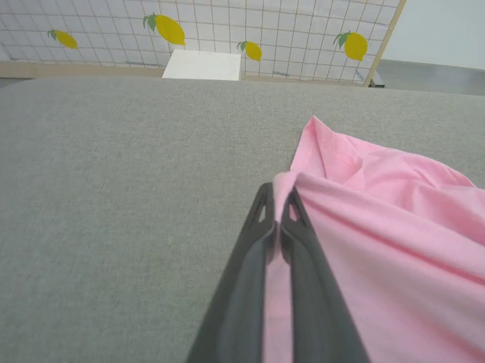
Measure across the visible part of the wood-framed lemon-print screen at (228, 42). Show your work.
True size ≈ 112.6 cm
Endpoints: (0, 42), (382, 42)
Size in the image = 382 − 0 = 382 px
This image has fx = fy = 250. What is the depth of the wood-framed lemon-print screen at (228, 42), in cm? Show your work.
Distance from the camera = focal length × true size ÷ size in the image = 250 × 112.6 ÷ 382 = 73.7 cm
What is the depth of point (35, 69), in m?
0.767
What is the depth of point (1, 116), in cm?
29.4
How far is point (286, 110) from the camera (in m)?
0.323
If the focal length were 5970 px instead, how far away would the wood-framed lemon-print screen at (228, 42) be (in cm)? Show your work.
Distance from the camera = focal length × true size ÷ size in the image = 5970 × 112.6 ÷ 382 = 1759.7 cm
